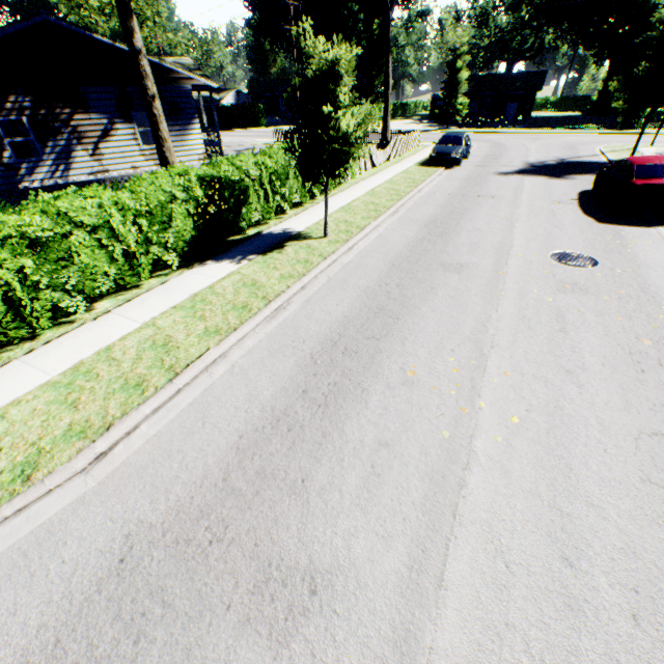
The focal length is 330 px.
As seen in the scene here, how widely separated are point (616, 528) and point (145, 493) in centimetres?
529

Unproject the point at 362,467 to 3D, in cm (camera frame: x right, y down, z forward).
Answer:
(39, 171, 418)

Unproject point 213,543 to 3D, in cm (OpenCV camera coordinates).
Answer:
(-126, 224, 353)

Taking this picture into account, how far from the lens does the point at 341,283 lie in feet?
27.3

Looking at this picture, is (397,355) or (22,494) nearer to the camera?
(22,494)

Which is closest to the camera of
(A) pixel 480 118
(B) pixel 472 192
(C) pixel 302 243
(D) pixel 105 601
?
(D) pixel 105 601

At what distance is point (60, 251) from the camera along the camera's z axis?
6.78 meters

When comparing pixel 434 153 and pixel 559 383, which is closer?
pixel 559 383

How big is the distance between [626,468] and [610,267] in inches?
263

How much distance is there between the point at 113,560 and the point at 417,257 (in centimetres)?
885

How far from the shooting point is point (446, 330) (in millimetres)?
6527

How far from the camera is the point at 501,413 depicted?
15.8 ft

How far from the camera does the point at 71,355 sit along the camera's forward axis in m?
6.11

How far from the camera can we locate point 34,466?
4230mm

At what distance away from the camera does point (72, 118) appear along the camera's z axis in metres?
14.5

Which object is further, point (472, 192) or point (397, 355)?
point (472, 192)

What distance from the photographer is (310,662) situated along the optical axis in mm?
2754

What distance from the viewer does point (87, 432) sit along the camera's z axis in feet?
15.3

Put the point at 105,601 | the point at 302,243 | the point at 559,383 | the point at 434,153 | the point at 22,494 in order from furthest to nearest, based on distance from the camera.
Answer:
1. the point at 434,153
2. the point at 302,243
3. the point at 559,383
4. the point at 22,494
5. the point at 105,601

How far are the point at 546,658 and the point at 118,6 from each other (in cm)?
1909

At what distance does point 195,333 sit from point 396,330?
13.0ft

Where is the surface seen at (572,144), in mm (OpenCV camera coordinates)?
(19363, -15097, 26766)

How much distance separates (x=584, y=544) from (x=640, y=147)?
106 feet
